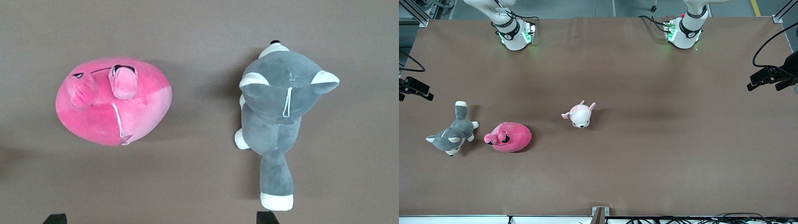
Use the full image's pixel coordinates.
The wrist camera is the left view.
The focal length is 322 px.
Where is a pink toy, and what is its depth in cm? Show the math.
Position in the image: (116, 105)
Opposite edges: (60, 87), (165, 113)
Apparent span = √((165 − 60)² + (113 − 87)²) = 108 px
Real span ≈ 17.2 cm
Depth = focal length × real span ÷ apparent span = 322 × 17.2 ÷ 108 = 51.3 cm
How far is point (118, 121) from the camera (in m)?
0.484
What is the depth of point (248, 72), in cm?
46.8
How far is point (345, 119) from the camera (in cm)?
60.7
